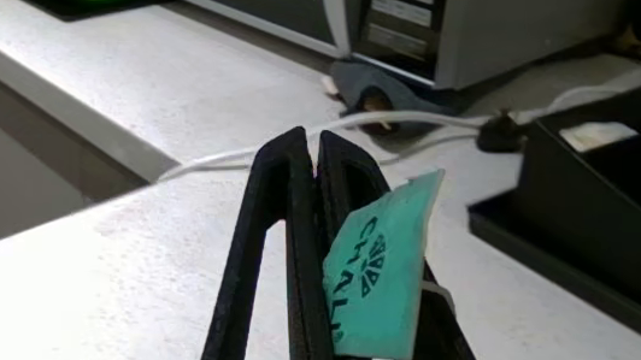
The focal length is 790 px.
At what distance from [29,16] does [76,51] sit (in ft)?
0.47

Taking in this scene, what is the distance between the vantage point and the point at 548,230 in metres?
0.53

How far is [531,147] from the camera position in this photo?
524mm

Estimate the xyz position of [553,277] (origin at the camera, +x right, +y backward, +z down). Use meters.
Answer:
(0.149, -0.522, 0.064)

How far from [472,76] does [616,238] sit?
286 millimetres

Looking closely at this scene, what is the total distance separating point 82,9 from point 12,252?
518 mm

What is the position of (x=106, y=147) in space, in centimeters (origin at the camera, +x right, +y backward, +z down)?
(-19.9, -71.6, -2.9)

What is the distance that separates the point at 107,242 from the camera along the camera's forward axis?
52.1 centimetres

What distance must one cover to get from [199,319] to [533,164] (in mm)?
238

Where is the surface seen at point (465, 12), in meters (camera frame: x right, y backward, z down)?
(0.121, -0.685, -0.141)

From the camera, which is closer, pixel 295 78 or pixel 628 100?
pixel 628 100

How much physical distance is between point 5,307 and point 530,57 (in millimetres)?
571

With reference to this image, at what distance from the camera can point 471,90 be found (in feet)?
2.51

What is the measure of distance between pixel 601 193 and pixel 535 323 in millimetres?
88

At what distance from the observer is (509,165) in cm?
66.6

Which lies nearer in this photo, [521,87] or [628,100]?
[628,100]

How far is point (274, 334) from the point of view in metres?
0.45

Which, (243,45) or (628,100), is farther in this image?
(243,45)

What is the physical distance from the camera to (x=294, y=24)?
2.657 ft

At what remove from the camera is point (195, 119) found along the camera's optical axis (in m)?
0.70

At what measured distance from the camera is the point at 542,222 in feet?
1.74
